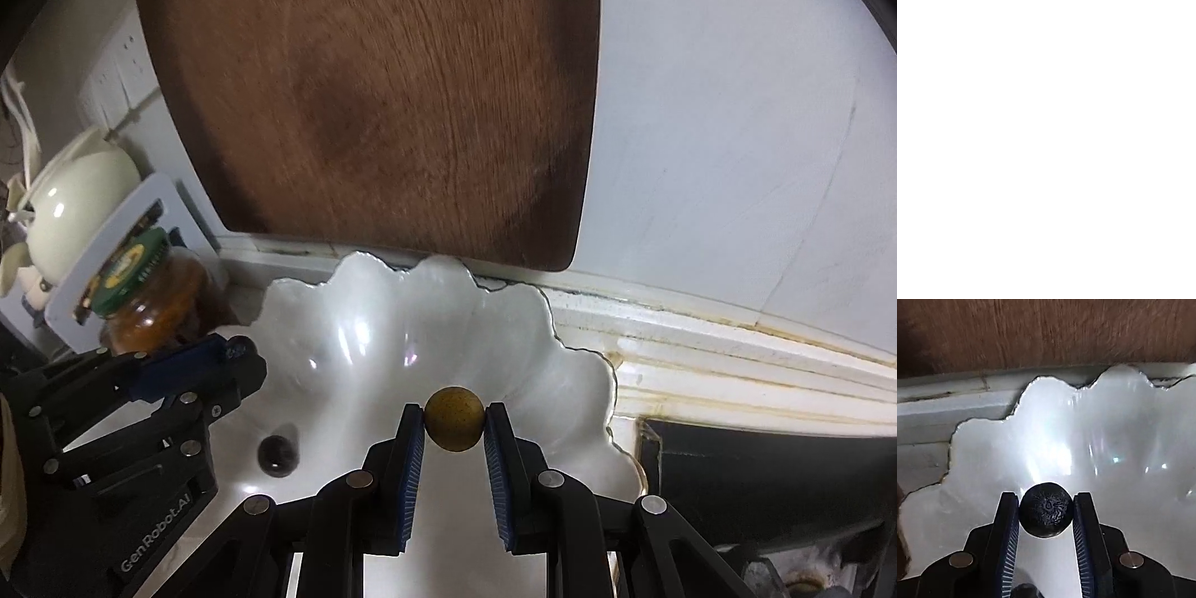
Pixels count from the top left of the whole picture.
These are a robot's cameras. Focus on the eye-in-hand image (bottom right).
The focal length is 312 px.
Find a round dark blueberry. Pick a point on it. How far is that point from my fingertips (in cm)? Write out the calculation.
Where the fingertips would meet: at (1044, 502), depth ≈ 13.1 cm
Round dark blueberry: at (1046, 516), depth ≈ 11.4 cm
Forward = object depth - fingertip depth = 11.4 - 13.1 = -1.7 cm
Right of the fingertips ≈ 0.1 cm
Down from the fingertips ≈ 0.1 cm
Straight-line distance = √(forward² + right² + down²) = √((-1.7)² + 0.1² + 0.1²) = 1.7 cm
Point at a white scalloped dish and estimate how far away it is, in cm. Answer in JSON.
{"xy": [1150, 428], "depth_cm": 23.2}
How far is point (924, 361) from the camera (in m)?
0.183
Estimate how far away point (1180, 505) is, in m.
0.218
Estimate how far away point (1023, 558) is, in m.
0.200
